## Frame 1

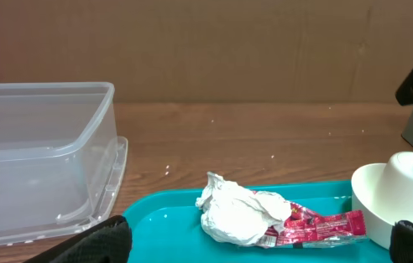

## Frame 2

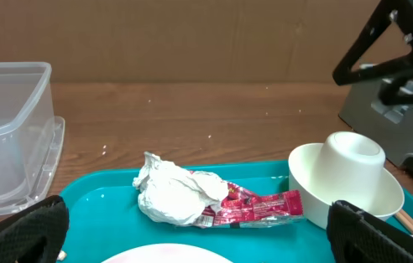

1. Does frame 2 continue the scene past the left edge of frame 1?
no
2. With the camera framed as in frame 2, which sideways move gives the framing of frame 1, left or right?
left
